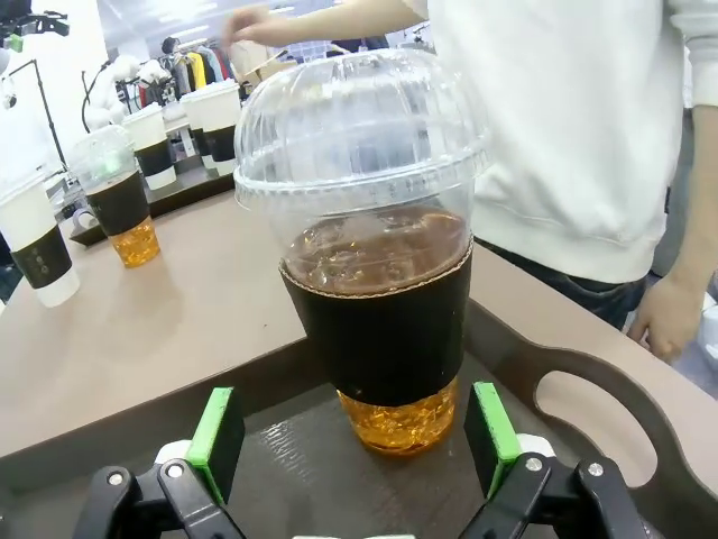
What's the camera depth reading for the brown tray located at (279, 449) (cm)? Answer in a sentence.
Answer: The z-distance from the camera to the brown tray located at (279, 449) is 21.3 cm.
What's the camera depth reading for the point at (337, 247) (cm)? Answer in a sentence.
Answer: The z-distance from the camera to the point at (337, 247) is 12.4 cm.
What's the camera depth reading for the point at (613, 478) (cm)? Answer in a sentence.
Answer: The z-distance from the camera to the point at (613, 478) is 7.7 cm.
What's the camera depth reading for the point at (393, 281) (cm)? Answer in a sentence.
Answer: The z-distance from the camera to the point at (393, 281) is 12.8 cm.
